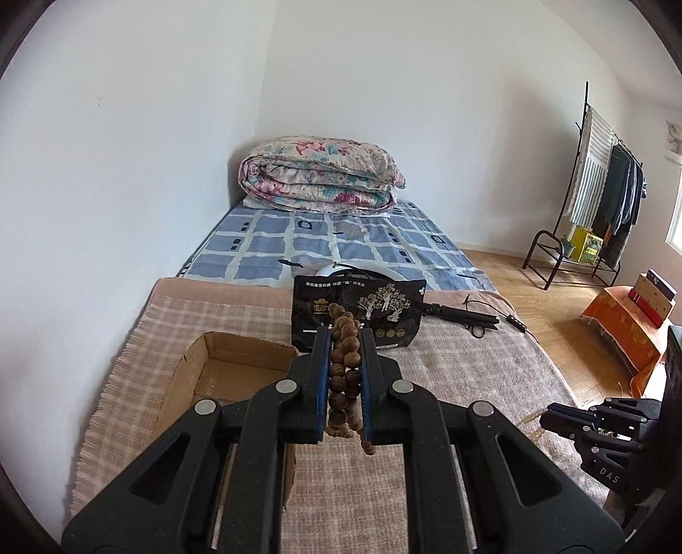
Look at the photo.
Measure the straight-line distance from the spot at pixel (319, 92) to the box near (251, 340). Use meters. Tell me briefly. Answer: About 1.451 meters apart.
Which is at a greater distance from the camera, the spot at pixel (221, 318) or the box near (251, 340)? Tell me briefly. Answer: It's the spot at pixel (221, 318).
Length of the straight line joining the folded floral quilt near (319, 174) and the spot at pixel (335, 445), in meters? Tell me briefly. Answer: I'd say 1.027 meters.
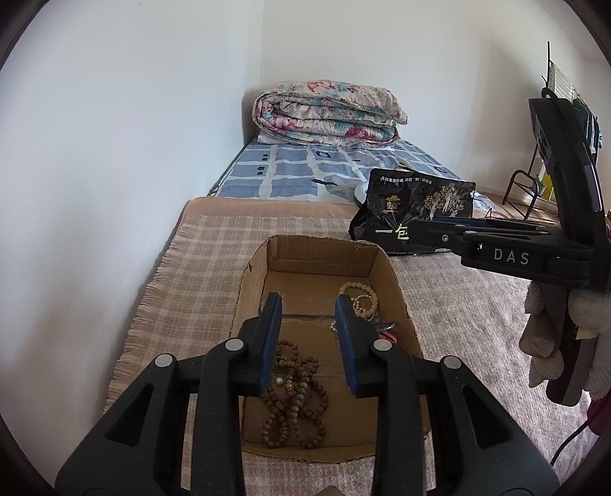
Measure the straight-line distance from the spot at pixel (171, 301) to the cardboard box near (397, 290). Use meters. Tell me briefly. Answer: About 0.296 meters apart.
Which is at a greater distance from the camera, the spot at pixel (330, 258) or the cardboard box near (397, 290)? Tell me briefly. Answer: It's the spot at pixel (330, 258).
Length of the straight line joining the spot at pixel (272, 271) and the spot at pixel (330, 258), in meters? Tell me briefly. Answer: I'd say 0.086 meters.
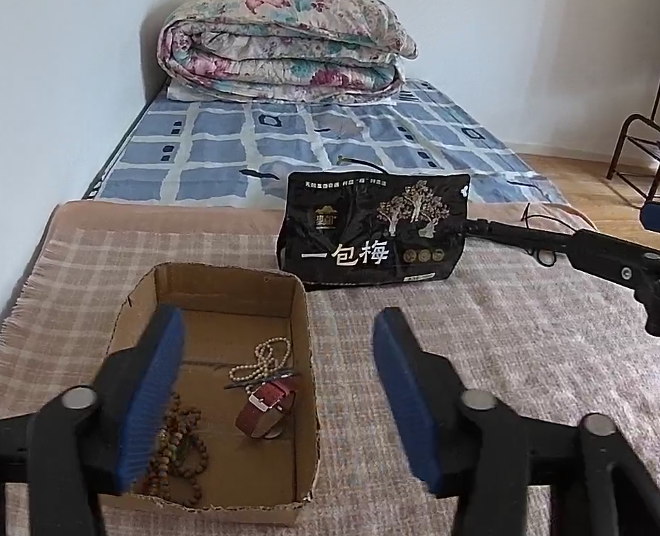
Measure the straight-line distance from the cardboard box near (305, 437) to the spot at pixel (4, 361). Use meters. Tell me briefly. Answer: About 0.319 meters apart.
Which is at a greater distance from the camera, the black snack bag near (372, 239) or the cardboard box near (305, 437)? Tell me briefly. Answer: It's the black snack bag.
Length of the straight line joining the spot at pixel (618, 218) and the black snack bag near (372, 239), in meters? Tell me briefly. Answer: I'd say 1.595 meters.
